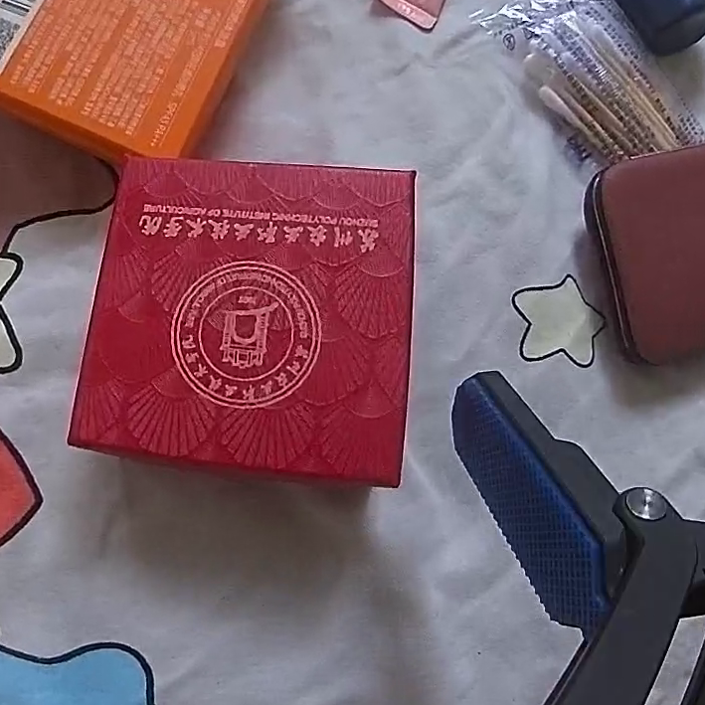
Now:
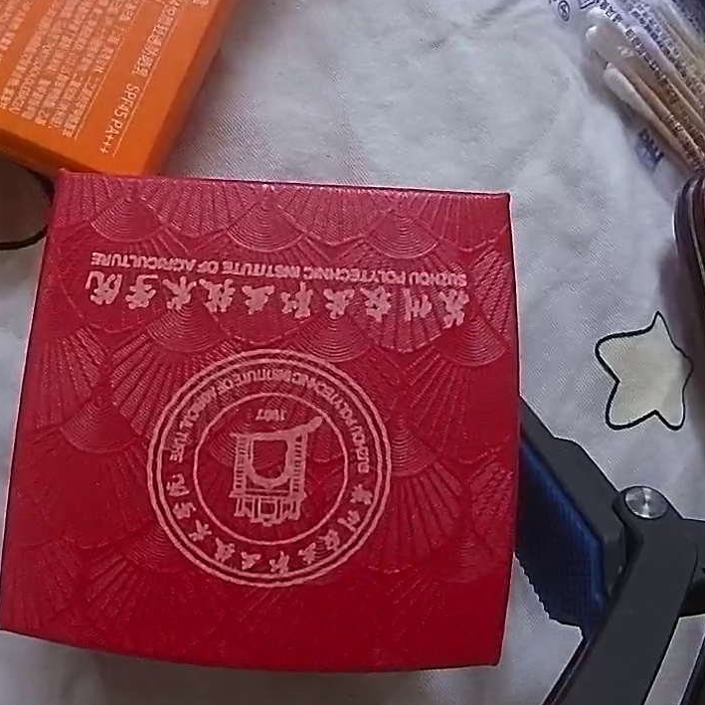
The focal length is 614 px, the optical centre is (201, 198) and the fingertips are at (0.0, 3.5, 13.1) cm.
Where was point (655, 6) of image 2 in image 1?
[587, 35]
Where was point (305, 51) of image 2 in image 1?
[299, 76]
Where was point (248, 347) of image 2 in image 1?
[235, 260]
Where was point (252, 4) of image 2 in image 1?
[262, 41]
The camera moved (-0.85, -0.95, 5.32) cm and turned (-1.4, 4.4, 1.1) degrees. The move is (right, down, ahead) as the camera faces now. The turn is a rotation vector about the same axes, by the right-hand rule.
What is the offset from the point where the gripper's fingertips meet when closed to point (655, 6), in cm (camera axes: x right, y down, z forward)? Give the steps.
Same point in image 1: (587, 35)
Lens distortion: too large to triangulate
Depth: about 13.8 cm
Right of the camera: about 13.4 cm
Down from the camera: about -5.7 cm
Offset = (right, down, depth) - fingertips = (13.4, -5.7, 13.8) - (0.0, 3.5, 13.1) = (13.4, -9.2, 0.7) cm
Is that point where the fingertips would close? no
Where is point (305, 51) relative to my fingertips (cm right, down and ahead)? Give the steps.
Same point in image 1: (299, 76)
Lens distortion: small
With the camera's turn undone = (299, 76) rotated by (1.4, -4.4, -1.1) degrees = (249, 60)
Disparity in x = 249 - 305 = -56 px
Pixels from centre = 249 - 201 = 48 px
Depth = (focal length * move right - pixels from centre * move ahead) / disparity = (614 * (-0.85) - 48 * 5.32) / (-56) = (-521.9 - 255.36) / (-56) = -777.26 / (-56) = 13.9 cm
Right of the camera = (x - centre x) * depth / focal length = (305 - 201) * 13.9 / 614 = 2.4 cm
Down from the camera = (y - centre y) * depth / focal length = (51 - 198) * 13.9 / 614 = -3.3 cm
Offset = (right, down, depth) - fingertips = (2.4, -3.3, 13.9) - (0.0, 3.5, 13.1) = (2.4, -6.8, 0.8) cm
Is that point where the fingertips would close? no
